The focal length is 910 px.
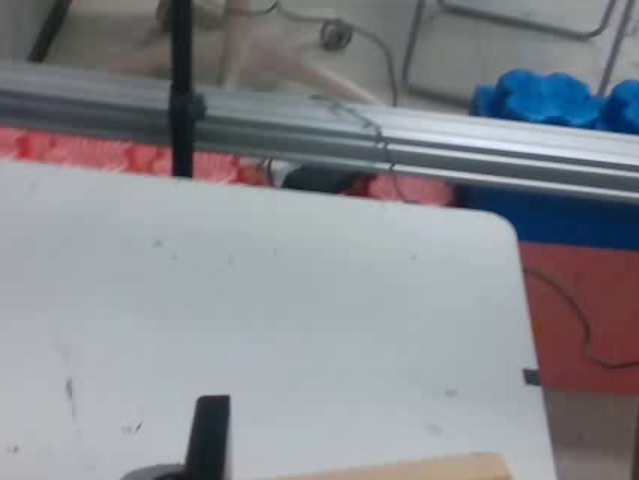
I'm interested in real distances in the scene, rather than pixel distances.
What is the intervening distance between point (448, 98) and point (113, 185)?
168.8cm

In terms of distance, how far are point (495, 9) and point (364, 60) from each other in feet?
1.718

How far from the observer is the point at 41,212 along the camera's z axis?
0.800 m

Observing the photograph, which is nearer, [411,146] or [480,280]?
[480,280]

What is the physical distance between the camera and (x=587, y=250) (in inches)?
58.09

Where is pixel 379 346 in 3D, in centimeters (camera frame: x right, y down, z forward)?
(4.8, 8.6, 72.9)

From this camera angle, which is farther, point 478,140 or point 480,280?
point 478,140

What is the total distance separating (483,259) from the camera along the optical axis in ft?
2.680

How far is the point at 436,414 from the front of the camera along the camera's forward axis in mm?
686

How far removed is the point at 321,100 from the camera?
0.984 metres

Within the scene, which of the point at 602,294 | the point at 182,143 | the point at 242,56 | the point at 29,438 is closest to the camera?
the point at 29,438

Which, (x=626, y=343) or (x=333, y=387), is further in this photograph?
(x=626, y=343)

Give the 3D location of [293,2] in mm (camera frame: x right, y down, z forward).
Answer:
(-76, -700, 2698)

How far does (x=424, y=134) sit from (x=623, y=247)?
0.633m

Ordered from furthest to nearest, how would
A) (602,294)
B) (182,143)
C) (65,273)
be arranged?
(602,294)
(182,143)
(65,273)

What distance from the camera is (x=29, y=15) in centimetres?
204.9

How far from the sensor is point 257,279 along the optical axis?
76.9 cm

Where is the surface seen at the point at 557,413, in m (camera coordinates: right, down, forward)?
(0.434, 0.318, 1.692)

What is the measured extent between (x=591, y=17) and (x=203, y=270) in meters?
2.329

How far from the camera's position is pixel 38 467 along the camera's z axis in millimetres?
618

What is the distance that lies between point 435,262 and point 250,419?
0.779 feet

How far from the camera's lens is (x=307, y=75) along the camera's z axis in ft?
7.034

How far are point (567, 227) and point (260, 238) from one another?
0.761 meters
